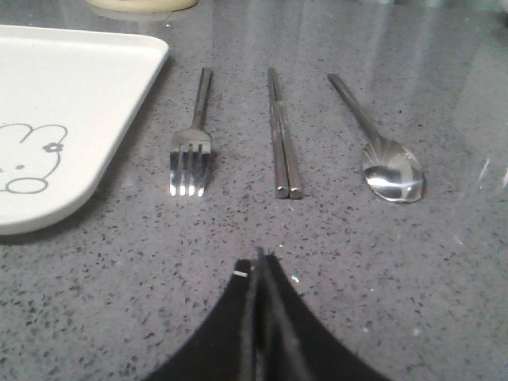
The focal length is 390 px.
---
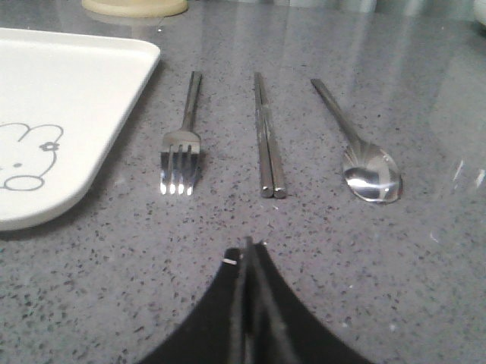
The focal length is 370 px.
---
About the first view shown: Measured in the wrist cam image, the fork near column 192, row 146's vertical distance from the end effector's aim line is 1cm up.
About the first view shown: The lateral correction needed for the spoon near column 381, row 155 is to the right.
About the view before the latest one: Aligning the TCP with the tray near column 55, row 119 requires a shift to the left.
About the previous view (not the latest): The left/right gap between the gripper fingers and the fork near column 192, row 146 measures 4cm to the left.
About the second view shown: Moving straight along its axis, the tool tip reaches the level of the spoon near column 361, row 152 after 15cm.
